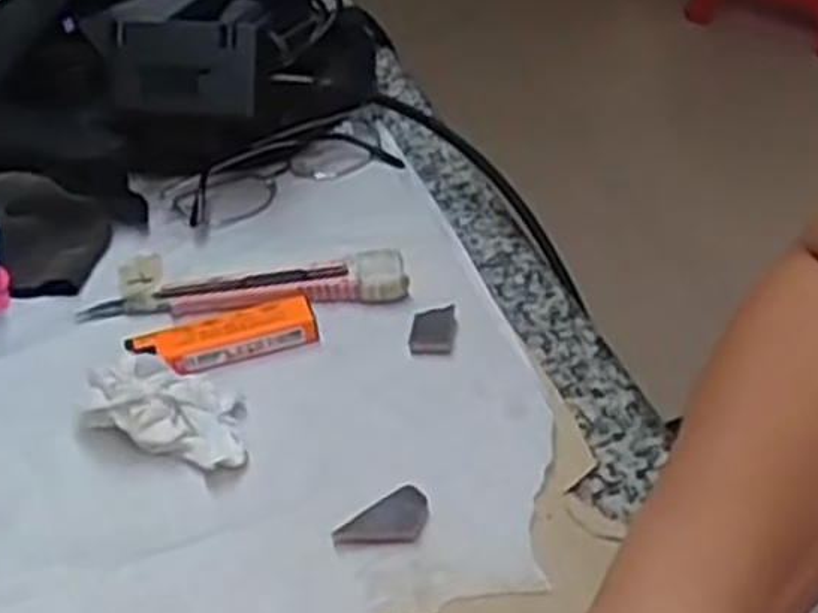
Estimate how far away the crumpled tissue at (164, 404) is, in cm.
44.0
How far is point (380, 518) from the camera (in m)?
0.390
